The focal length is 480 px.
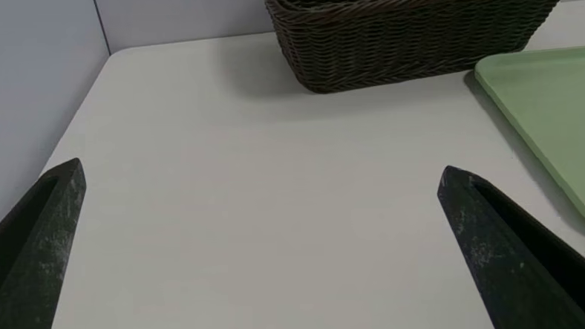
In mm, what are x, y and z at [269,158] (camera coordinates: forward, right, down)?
(423, -21, -5)

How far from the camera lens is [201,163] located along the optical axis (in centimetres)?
42.3

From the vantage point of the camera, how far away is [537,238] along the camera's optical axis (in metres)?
0.10

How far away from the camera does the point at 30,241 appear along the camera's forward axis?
8.3 cm

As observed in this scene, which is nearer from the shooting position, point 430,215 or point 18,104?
point 430,215

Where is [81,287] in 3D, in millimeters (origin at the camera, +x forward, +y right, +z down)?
(313, -147, 85)

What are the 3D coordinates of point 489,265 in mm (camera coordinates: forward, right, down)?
(105, 41, 21)

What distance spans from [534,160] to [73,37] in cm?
49.9

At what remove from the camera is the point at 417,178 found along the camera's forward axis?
38.8cm

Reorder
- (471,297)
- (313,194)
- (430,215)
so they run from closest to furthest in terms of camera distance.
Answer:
1. (471,297)
2. (430,215)
3. (313,194)

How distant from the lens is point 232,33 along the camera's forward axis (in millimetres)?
664

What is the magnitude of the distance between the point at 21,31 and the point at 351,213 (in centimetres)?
35.5

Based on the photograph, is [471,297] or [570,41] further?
[570,41]

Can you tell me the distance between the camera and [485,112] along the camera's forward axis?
460 millimetres

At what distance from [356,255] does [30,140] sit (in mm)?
334

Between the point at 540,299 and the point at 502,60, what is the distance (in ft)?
1.58

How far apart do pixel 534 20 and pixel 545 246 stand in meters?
0.47

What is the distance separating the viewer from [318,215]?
360mm

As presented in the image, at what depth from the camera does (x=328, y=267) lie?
0.32 metres

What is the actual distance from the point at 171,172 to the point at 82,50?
0.27 metres

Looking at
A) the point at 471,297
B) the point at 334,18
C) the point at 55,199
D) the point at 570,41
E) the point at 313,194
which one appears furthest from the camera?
the point at 570,41

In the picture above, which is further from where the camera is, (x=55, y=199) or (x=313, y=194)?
(x=313, y=194)

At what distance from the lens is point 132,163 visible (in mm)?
431
